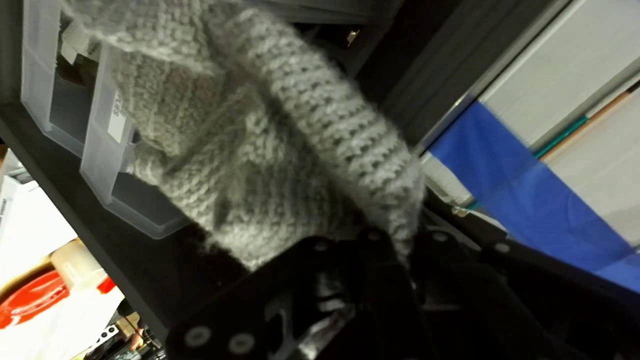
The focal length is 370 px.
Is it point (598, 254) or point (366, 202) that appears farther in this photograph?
point (598, 254)

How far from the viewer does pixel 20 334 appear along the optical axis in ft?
3.667

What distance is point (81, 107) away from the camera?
1.429 feet

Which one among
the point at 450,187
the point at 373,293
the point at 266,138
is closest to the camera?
the point at 373,293

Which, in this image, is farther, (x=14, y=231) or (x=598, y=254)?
(x=14, y=231)

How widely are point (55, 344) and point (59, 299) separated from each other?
1.599 feet

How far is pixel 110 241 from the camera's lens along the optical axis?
38.2 cm

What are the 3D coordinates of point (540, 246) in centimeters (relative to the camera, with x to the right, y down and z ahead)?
(14.2, 4.3, 23.7)

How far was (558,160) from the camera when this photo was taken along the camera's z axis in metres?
0.213

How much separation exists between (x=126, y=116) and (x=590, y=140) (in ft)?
1.131

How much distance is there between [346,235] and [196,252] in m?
0.324

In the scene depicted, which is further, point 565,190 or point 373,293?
point 565,190

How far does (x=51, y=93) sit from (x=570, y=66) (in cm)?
46.0

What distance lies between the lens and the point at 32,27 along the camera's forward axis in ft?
1.174

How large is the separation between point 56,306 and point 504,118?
1.383 meters

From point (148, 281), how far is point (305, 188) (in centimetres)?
30.3

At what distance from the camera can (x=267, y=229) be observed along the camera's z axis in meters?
0.148

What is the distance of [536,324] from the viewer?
0.078 metres

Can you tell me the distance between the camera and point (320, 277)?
0.366 ft

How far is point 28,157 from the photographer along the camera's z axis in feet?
1.318

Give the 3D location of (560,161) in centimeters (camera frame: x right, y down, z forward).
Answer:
(13.9, -1.1, 21.3)

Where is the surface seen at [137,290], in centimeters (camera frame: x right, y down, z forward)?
(-18.2, 11.0, 36.5)

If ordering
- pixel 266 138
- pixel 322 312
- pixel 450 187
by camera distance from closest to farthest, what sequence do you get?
pixel 322 312
pixel 266 138
pixel 450 187
